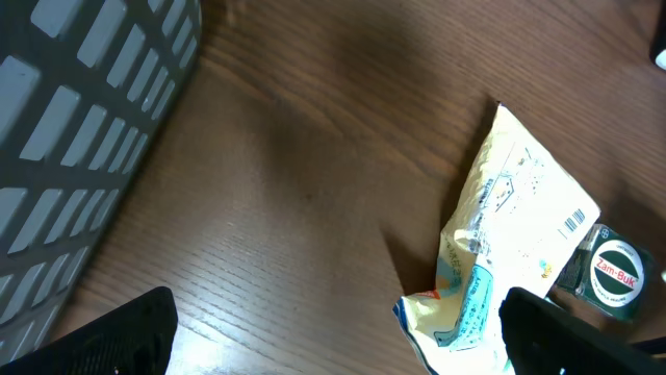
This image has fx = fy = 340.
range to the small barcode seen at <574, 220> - 10.4 in
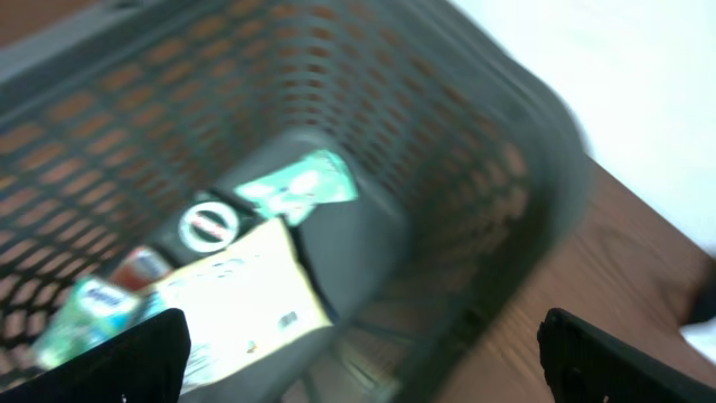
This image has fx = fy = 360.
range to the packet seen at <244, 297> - 14.5 in
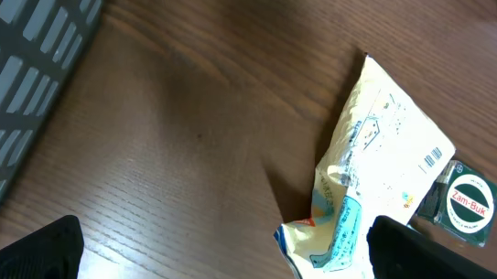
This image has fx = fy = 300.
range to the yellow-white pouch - 9.8 in
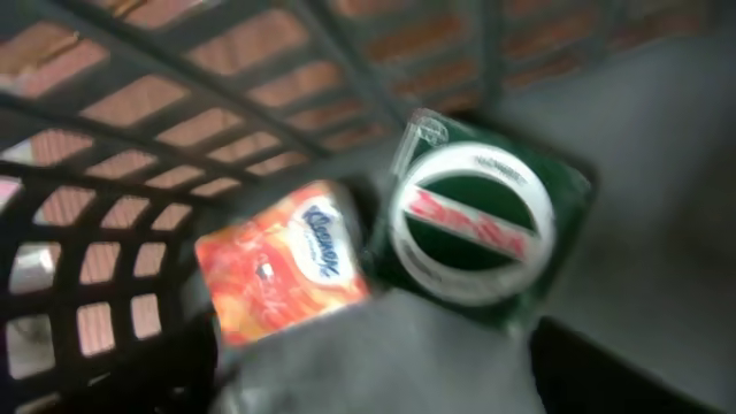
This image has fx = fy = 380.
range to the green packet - 5.2 in
